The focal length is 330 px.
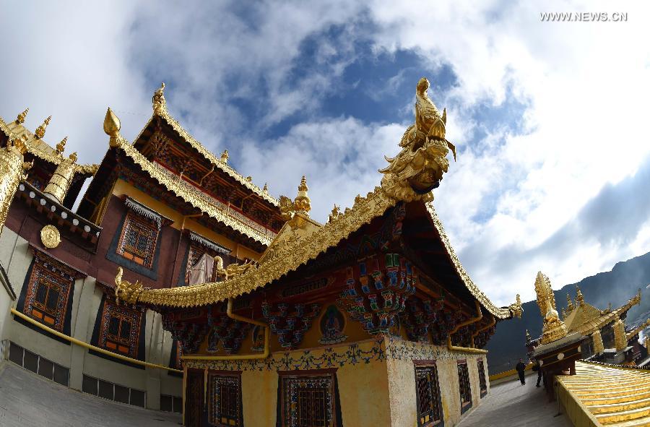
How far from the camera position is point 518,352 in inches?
1783

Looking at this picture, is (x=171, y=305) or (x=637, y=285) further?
(x=637, y=285)

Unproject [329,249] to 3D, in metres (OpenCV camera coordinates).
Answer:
(0.07, 0.56, 5.19)

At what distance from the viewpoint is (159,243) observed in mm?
13648

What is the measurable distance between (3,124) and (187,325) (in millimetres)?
14908

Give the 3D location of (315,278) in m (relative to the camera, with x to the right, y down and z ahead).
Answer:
(-0.16, 1.16, 5.95)

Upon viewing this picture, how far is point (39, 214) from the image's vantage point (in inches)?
422

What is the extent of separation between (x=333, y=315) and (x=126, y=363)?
8.94 m

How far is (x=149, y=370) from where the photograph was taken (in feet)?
37.8

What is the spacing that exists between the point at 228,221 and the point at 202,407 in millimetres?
8255

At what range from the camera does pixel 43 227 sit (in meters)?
10.7

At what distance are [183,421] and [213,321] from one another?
3.43 m

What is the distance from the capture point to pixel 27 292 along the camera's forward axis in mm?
9812

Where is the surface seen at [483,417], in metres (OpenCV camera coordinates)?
(3.58, 4.61, 7.54)

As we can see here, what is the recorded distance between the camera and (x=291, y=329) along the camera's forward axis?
643cm

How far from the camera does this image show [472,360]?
11094 mm

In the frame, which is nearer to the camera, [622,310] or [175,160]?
[175,160]

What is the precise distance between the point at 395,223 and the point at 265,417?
4816 millimetres

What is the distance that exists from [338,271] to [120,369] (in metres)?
9.53

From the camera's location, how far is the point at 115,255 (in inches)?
484

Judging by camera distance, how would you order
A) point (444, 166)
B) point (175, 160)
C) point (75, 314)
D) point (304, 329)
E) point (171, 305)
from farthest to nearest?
point (175, 160) > point (75, 314) > point (171, 305) > point (304, 329) > point (444, 166)

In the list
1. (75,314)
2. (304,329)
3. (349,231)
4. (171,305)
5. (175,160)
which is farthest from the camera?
(175,160)

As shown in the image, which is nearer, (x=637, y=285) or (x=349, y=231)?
(x=349, y=231)
